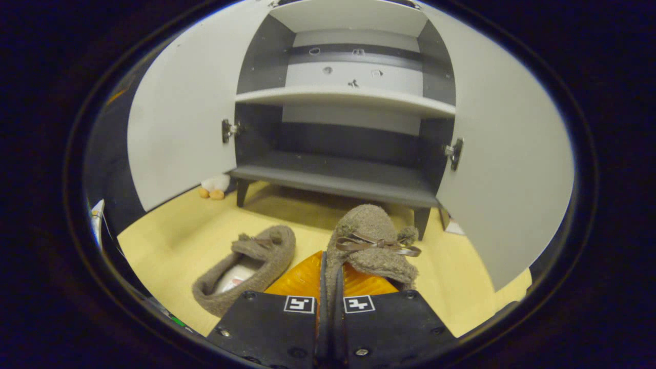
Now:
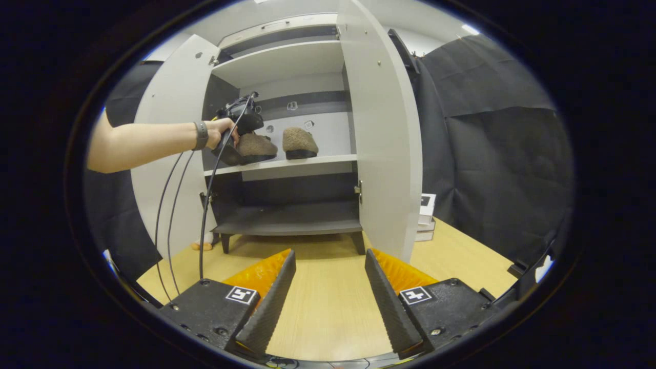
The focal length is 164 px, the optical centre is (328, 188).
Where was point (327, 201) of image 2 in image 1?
[381, 162]
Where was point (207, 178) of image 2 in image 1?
[238, 104]
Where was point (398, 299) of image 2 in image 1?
on the gripper
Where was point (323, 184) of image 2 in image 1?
[380, 142]
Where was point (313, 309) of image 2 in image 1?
hidden
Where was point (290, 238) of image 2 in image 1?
[329, 198]
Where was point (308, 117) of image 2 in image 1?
[376, 66]
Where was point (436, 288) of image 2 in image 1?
on the gripper
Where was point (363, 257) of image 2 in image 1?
[415, 241]
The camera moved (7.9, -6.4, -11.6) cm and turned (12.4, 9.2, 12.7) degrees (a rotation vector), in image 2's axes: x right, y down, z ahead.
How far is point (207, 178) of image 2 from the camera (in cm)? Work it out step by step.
Match in image 1: (238, 104)
Lens distortion: too large to triangulate
Depth ≈ 42.0 cm
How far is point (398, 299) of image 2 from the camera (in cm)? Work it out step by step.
Match in image 1: it moves with the camera, so can't triangulate
Depth ≈ 6.3 cm
